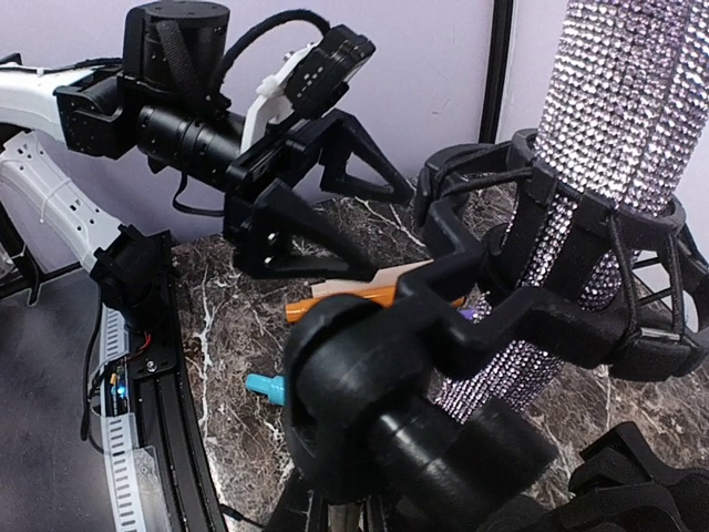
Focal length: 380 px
Which is closer to where the photo was taken from, the point at (x=27, y=274) or the point at (x=123, y=84)?
a. the point at (x=27, y=274) b. the point at (x=123, y=84)
Answer:
b.
Which is closer to where the photo was taken from, the point at (x=565, y=402) or the point at (x=471, y=202)?
a. the point at (x=471, y=202) b. the point at (x=565, y=402)
Answer:
b.
Which is closer to where the photo was taken from, the point at (x=38, y=178) or the point at (x=455, y=33)?
a. the point at (x=455, y=33) b. the point at (x=38, y=178)
Answer:
b.
Please tell me the depth of the point at (x=205, y=328) as seen from the camera.
a. 49.5cm b. 12.3cm c. 19.6cm d. 31.1cm
Answer:
a.
For the log: distance between the point at (x=27, y=274) and the point at (x=471, y=202)?
a. 147.2cm b. 253.0cm c. 85.6cm
Answer:
c.
Distance, the point at (x=455, y=33) to the point at (x=205, y=328)?
a. 28.7cm b. 69.8cm c. 44.8cm d. 18.4cm
Answer:
b.
